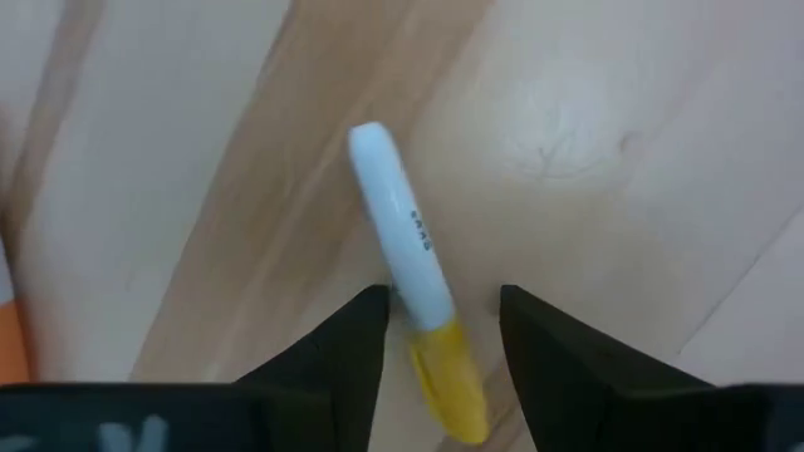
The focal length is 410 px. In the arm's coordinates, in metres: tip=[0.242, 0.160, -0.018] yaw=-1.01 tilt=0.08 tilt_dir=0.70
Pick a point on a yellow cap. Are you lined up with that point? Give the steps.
Yellow cap: pixel (450, 382)
Going straight down, the gripper lands at: (442, 297)
Gap right in the image ≈ 0.001 m
Gap up in the image ≈ -0.016 m
Image right, in the arm's axes = (cos(yaw), sin(yaw)) = (cos(-1.01), sin(-1.01)) = (0.532, -0.847)
Image up, in the arm's axes = (-sin(yaw), cos(yaw)) = (0.847, 0.532)
Move = gap right × image right + gap up × image up = 0.001 × (0.532, -0.847) + (-0.016) × (0.847, 0.532) = (-0.013, -0.009) m
New position = tip + move = (0.242, 0.160) + (-0.013, -0.009) = (0.229, 0.151) m
Length of the move = √((-0.013)² + (-0.009)²) = 0.016 m
Lined up (within 0.02 m)? 0.016 < 0.02, so yes
